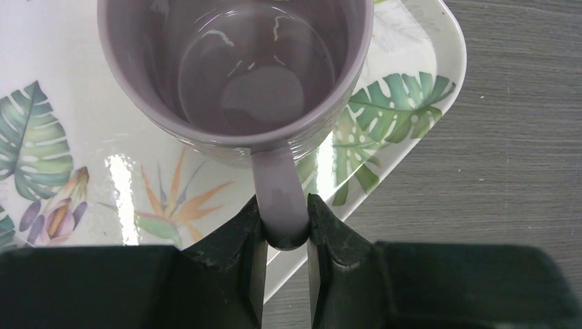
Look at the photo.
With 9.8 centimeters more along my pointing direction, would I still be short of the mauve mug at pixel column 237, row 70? no
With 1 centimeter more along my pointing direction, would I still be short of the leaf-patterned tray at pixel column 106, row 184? yes
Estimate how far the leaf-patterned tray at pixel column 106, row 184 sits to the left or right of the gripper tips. 11.4 centimeters to the left
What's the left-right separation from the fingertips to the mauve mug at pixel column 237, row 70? 3.0 centimeters to the left
